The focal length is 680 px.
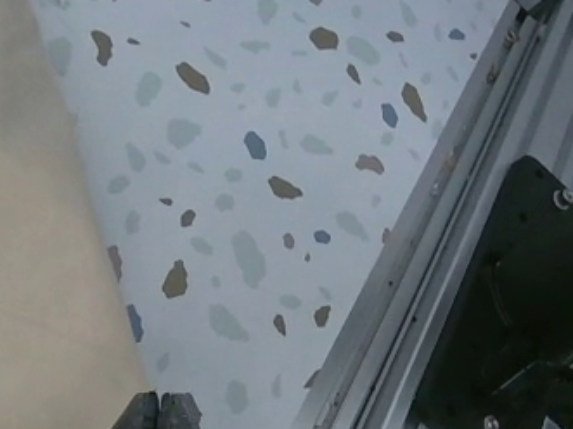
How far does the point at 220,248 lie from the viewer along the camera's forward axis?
0.311 meters

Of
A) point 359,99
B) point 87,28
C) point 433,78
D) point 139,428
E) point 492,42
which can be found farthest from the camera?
point 492,42

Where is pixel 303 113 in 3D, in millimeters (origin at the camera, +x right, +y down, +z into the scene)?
(8, -53, 374)

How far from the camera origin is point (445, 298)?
0.371m

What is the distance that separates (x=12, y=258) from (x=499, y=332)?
0.876 feet

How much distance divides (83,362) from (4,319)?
27 millimetres

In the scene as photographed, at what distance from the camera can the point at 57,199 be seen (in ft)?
0.680

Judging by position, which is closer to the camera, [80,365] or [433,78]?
[80,365]

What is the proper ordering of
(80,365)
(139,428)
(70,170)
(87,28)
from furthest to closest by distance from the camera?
(87,28) > (70,170) > (80,365) > (139,428)

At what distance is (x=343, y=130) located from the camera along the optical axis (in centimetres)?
38.5

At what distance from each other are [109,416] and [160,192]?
0.440 feet

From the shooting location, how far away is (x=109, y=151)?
30.0cm

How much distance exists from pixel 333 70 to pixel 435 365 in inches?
6.87

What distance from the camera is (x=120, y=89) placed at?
317 mm

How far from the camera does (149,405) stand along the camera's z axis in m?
0.130

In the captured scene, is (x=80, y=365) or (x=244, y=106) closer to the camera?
(x=80, y=365)

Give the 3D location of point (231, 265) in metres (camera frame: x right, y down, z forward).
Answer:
(-0.026, 0.024, 0.310)

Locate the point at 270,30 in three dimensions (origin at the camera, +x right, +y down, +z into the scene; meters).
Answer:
(-0.010, -0.100, 0.386)

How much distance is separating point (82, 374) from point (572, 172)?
1.272 ft

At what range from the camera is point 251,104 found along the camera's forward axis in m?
0.357

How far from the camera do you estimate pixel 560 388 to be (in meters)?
0.370

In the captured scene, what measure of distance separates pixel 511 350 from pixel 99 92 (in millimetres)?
243
